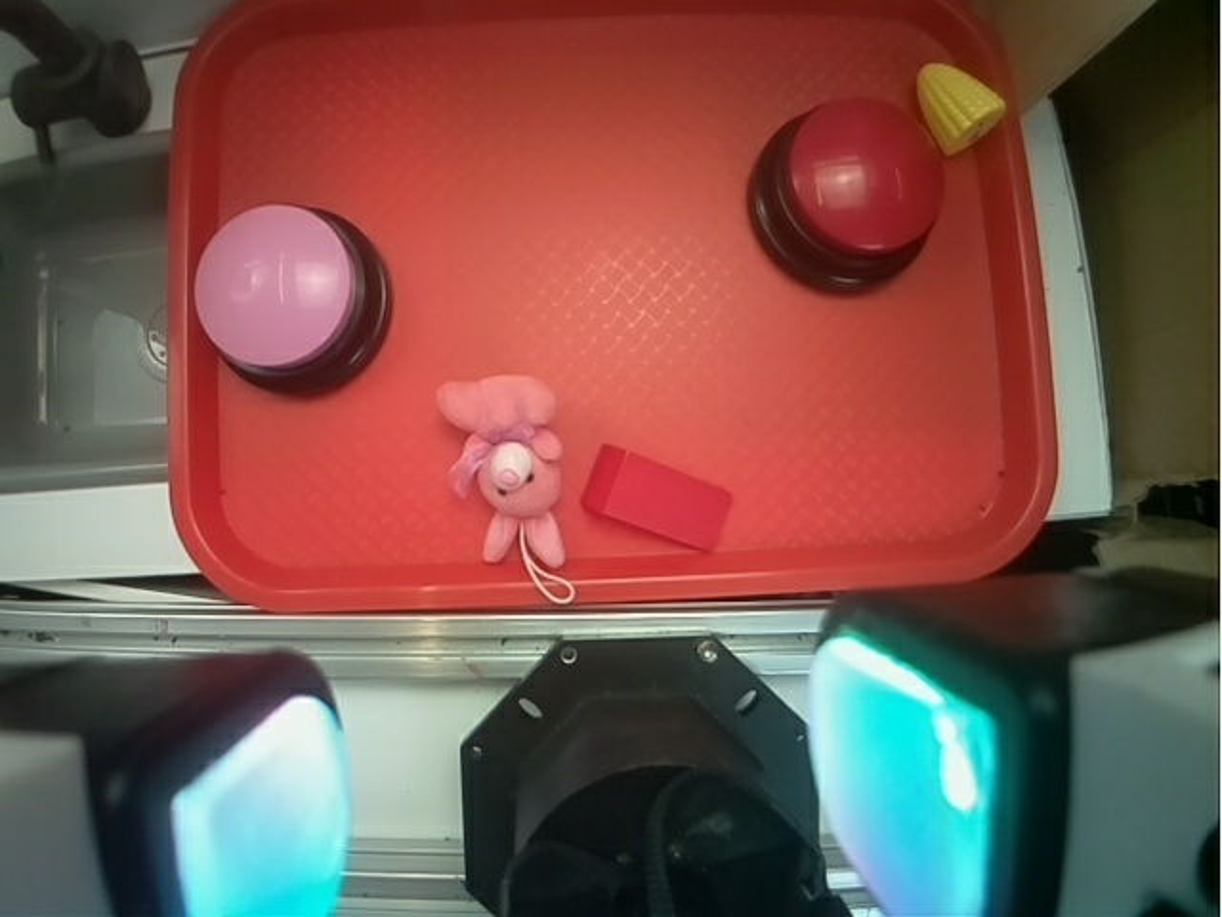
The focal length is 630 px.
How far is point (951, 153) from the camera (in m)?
0.29
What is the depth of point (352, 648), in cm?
28.4
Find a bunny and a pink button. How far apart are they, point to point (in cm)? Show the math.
Bunny: at (506, 465), depth ≈ 25.6 cm
Pink button: at (283, 291), depth ≈ 25.8 cm
Offset across the image ≈ 11.9 cm
Depth offset = 25.8 − 25.6 = 0.2 cm
Straight-line distance = √(offset across the image² + depth offset²) = √(11.9² + 0.2²) = 11.9 cm
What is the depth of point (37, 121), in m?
0.28
